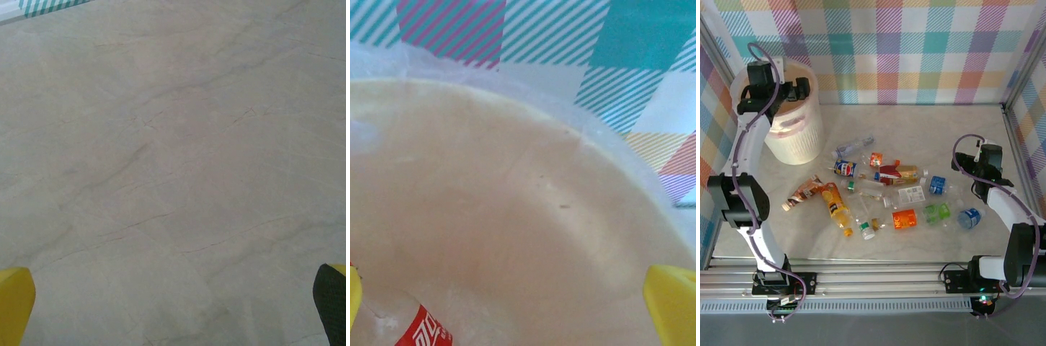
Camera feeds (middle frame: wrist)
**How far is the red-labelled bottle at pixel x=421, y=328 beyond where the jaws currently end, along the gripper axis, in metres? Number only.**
0.088

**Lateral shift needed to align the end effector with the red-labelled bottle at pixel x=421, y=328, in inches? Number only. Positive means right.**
-2.6

